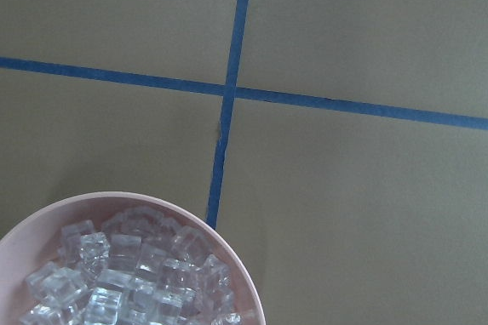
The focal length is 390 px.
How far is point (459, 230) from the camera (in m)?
0.344
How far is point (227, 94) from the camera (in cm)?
35.7
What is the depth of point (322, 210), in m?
0.349
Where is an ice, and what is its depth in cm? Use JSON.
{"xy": [102, 308], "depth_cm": 29.2}
